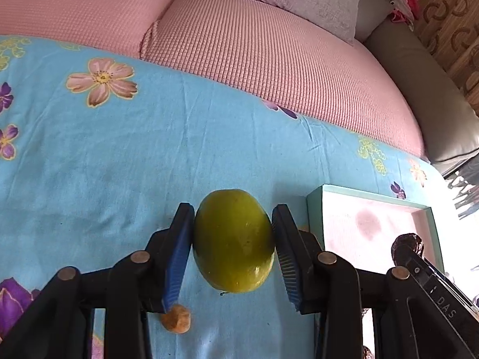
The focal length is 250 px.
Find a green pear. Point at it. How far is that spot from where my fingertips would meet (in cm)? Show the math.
Where the fingertips would meet: at (229, 209), depth ≈ 13.1 cm
Green pear: at (234, 241), depth ≈ 9.3 cm
Forward = object depth - fingertip depth = 9.3 - 13.1 = -3.8 cm
Right of the fingertips ≈ 0.2 cm
Down from the fingertips ≈ 0.3 cm
Distance = √(forward² + right² + down²) = √((-3.8)² + 0.2² + 0.3²) = 3.8 cm
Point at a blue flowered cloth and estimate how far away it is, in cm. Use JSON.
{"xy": [62, 163], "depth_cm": 19.8}
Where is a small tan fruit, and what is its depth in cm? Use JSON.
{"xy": [177, 318], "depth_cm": 15.2}
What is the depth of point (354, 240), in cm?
27.7
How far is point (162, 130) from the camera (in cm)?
26.4
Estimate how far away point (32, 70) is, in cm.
22.8
